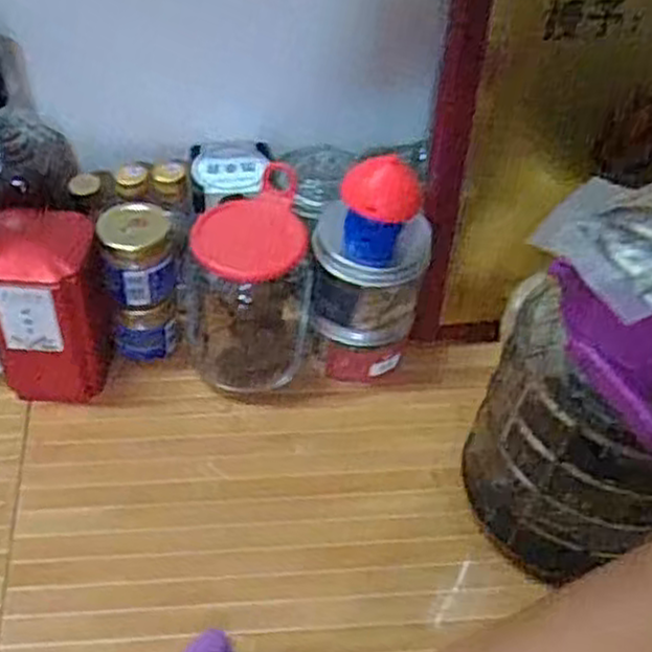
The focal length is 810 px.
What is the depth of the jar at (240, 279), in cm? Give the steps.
Endpoints: (267, 165), (267, 393)
True span ≈ 17.8 cm
Span in the image = 393 − 165 = 228 px
Distance from the camera = focal length × true span / span in the image = 810 × 17.8 / 228 = 63.2 cm
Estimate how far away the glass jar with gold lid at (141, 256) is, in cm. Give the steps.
Endpoints: (136, 203), (136, 310)
True span ≈ 8.2 cm
Span in the image = 310 − 203 = 107 px
Distance from the camera = focal length × true span / span in the image = 810 × 8.2 / 107 = 62.1 cm
